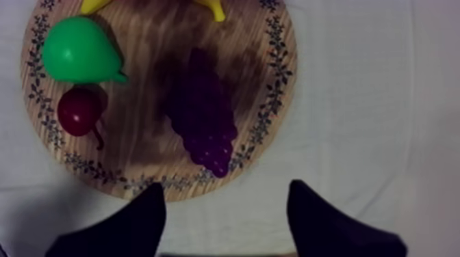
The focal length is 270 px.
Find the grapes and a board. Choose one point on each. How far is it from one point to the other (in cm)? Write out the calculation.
Grapes: pixel (201, 122), depth: about 23.5 cm
Board: pixel (275, 83), depth: about 28.6 cm
Offset in the image plane: about 8.5 cm
Depth offset = 28.6 - 23.5 = 5.1 cm
Straight-line distance = sqrt(offset in the image plane^2 + depth offset^2) = sqrt(8.5^2 + 5.1^2) = 9.9 cm
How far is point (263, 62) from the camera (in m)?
0.278
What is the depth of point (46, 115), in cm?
22.9
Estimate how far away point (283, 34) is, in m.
0.274
